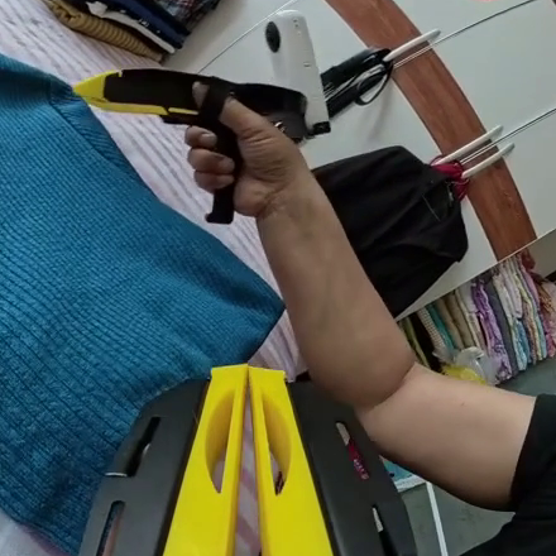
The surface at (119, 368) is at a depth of 15 cm.
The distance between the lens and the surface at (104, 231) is 22 cm.
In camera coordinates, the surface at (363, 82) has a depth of 146 cm.
